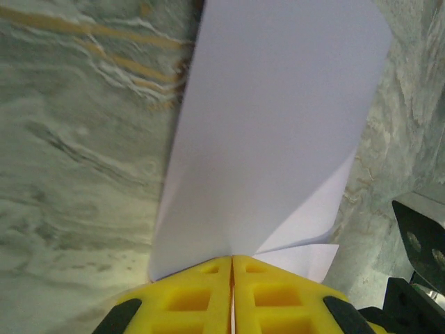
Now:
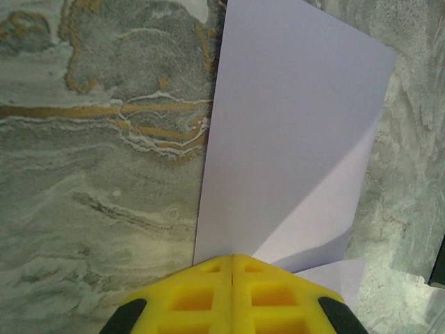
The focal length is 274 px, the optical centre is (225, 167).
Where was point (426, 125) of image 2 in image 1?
[416, 119]
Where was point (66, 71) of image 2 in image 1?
out of view
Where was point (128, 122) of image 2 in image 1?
[101, 47]
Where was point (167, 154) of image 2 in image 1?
[145, 96]
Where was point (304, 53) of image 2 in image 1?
[302, 14]
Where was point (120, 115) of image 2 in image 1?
[91, 36]
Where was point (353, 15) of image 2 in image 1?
out of view
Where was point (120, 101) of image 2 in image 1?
[92, 19]
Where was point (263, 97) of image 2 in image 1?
[257, 53]
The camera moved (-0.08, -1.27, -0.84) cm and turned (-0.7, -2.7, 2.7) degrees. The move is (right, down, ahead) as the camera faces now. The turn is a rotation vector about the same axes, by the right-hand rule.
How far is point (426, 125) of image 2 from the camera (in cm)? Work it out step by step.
Same point in image 1: (416, 119)
Lens distortion: small
Without the rotation = (416, 119) rotated by (0.7, 2.7, -2.7) degrees = (434, 104)
Parallax in y = 104 - 125 = -21 px
Pixels from centre = 104 - 167 = -63 px
Depth = (focal length * move down - pixels from centre * move ahead) / parallax = (274 * (-1.27) - (-63) * (-0.84)) / (-21) = (-347.98 - 52.92) / (-21) = -400.9 / (-21) = 19.1 cm
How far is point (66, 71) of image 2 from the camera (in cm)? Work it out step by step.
Same point in image 1: out of view, so can't triangulate
Depth by eye ~ 5.3 cm
